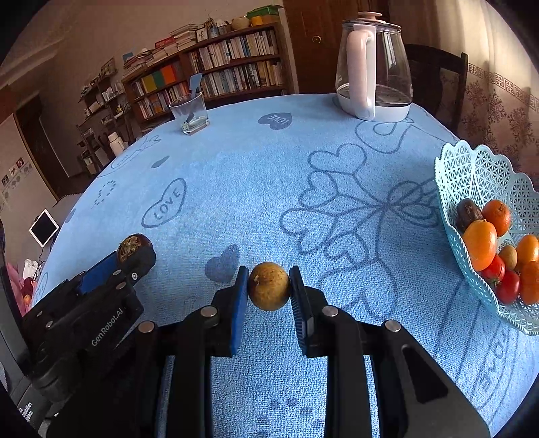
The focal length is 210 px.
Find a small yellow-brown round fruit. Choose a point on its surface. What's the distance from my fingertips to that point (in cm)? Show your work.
Where the fingertips would meet: at (269, 277), depth: about 12.9 cm
Small yellow-brown round fruit: at (269, 286), depth: about 10.6 cm
Forward = object depth - fingertip depth = 10.6 - 12.9 = -2.3 cm
Right of the fingertips: about 0.0 cm
Down from the fingertips: about -0.2 cm
Straight-line distance = sqrt(forward^2 + right^2 + down^2) = sqrt((-2.3)^2 + 0.0^2 + (-0.2)^2) = 2.3 cm
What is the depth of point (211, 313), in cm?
7.6
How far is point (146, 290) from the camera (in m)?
0.164
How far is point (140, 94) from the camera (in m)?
1.571
